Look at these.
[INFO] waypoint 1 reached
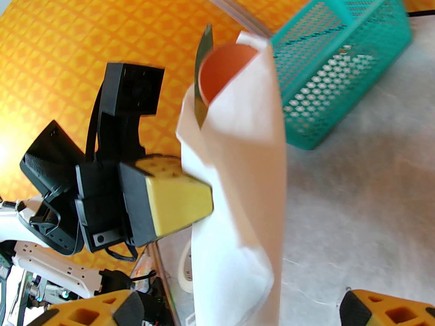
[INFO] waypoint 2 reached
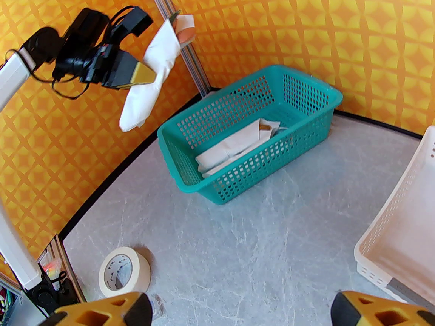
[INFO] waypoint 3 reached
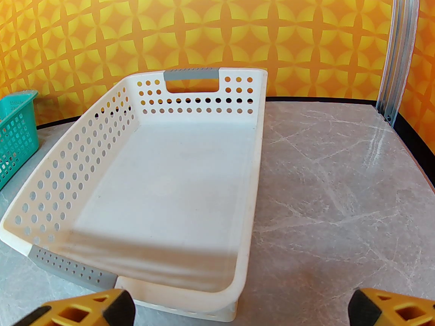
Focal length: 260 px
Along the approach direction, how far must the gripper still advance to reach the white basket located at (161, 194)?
16.7 centimetres

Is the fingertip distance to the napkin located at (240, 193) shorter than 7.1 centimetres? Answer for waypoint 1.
yes

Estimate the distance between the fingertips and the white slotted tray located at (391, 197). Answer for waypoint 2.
29.1 centimetres

